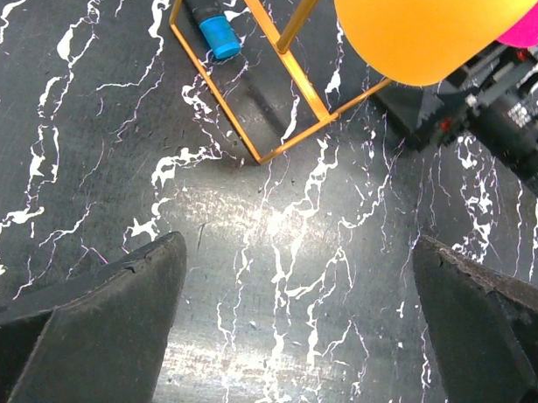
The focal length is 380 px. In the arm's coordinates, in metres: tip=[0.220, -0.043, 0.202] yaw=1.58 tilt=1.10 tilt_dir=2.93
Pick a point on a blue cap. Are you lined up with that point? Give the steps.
Blue cap: pixel (214, 27)
Going straight down, the gripper lands at: (212, 254)
Error right in the picture: about -0.011 m
Error up in the picture: about 0.199 m
Picture right, in the arm's axes = (cos(yaw), sin(yaw)) = (cos(1.58), sin(1.58)) = (-0.009, 1.000)
Picture up, in the arm's axes = (-sin(yaw), cos(yaw)) = (-1.000, -0.009)
Move = error right * picture right + error up * picture up = -0.011 * (-0.009, 1.000) + 0.199 * (-1.000, -0.009) = (-0.199, -0.013) m
Target = tip + move = (0.220, -0.043) + (-0.199, -0.013) = (0.021, -0.056) m
Distance to move = sqrt((-0.199)^2 + (-0.013)^2) = 0.199 m
Lined up (within 0.02 m)? 0.199 >= 0.02, so no
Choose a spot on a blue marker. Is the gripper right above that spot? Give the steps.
Blue marker: pixel (201, 1)
Going straight down, the gripper lands at: (212, 254)
Error right in the picture: about -0.024 m
Error up in the picture: about 0.223 m
Picture right, in the arm's axes = (cos(yaw), sin(yaw)) = (cos(1.58), sin(1.58)) = (-0.009, 1.000)
Picture up, in the arm's axes = (-sin(yaw), cos(yaw)) = (-1.000, -0.009)
Move = error right * picture right + error up * picture up = -0.024 * (-0.009, 1.000) + 0.223 * (-1.000, -0.009) = (-0.223, -0.026) m
Target = tip + move = (0.220, -0.043) + (-0.223, -0.026) = (-0.003, -0.069) m
Distance to move = sqrt((-0.223)^2 + (-0.026)^2) = 0.225 m
Lined up (within 0.02 m)? 0.225 >= 0.02, so no
